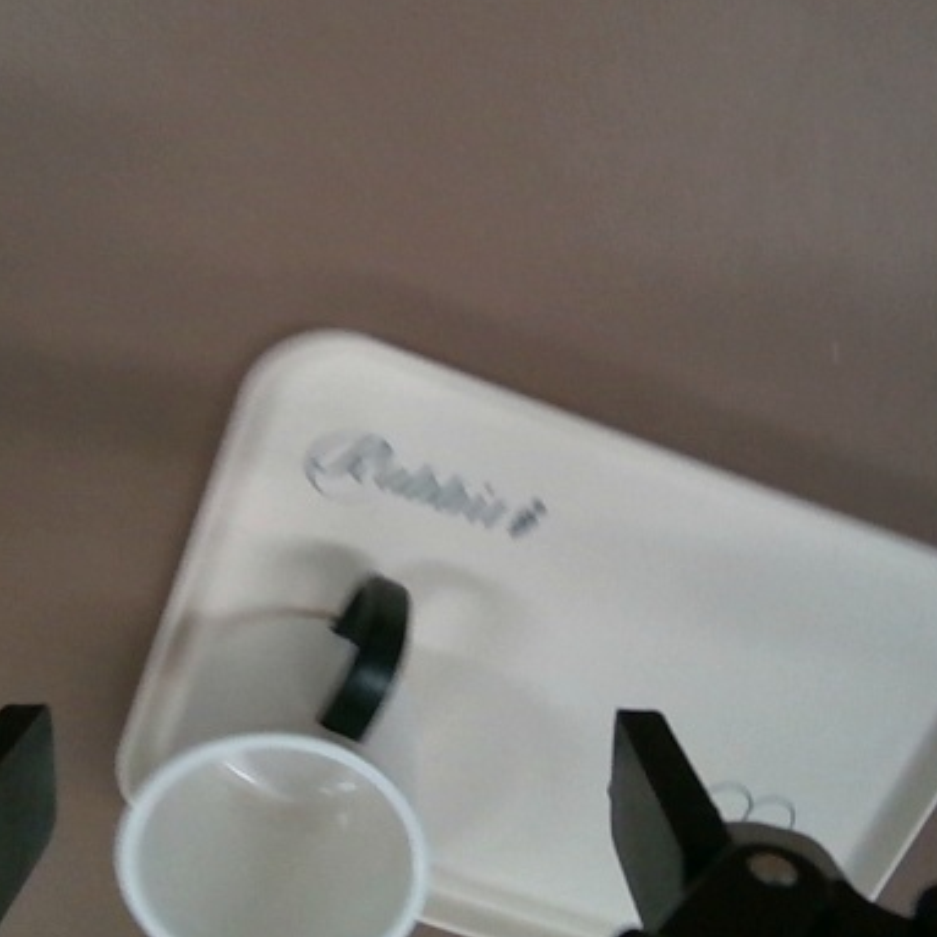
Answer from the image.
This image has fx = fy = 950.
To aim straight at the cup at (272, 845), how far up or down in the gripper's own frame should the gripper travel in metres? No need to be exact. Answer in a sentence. I'd say 0.12 m down.
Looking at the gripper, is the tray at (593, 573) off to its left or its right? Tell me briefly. Easy: right.
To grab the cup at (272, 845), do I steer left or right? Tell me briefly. left
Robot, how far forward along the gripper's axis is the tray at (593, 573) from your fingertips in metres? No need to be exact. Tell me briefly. 0.19 m forward.
